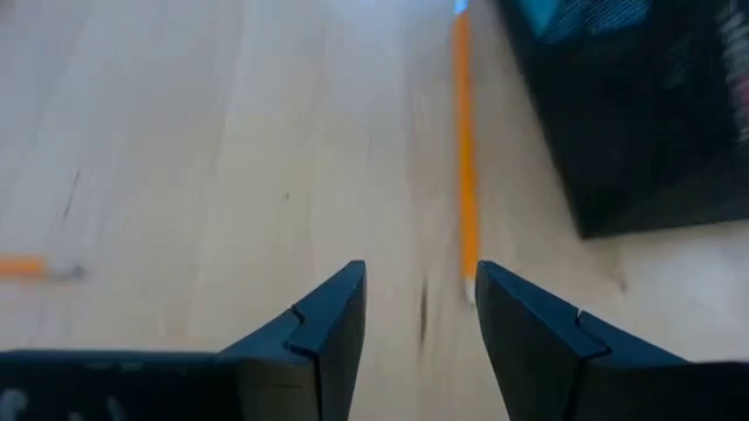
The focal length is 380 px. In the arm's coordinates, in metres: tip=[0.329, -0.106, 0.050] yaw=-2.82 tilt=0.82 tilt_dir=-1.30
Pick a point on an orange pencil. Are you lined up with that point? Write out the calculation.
Orange pencil: pixel (461, 25)
Spot straight below the gripper: (393, 322)
Error right in the image: about 0.046 m
Error up in the image: about 0.185 m
Image right, in the arm's axes = (cos(yaw), sin(yaw)) = (cos(-2.82), sin(-2.82)) = (-0.949, -0.316)
Image up, in the arm's axes = (-sin(yaw), cos(yaw)) = (0.316, -0.949)
Move = error right * image right + error up * image up = 0.046 * (-0.949, -0.316) + 0.185 * (0.316, -0.949) = (0.015, -0.190) m
Goal = tip + move = (0.329, -0.106) + (0.015, -0.190) = (0.344, -0.296) m
Distance to move = sqrt(0.015^2 + (-0.190)^2) = 0.191 m
Lined up (within 0.02 m)? 0.191 >= 0.02, so no
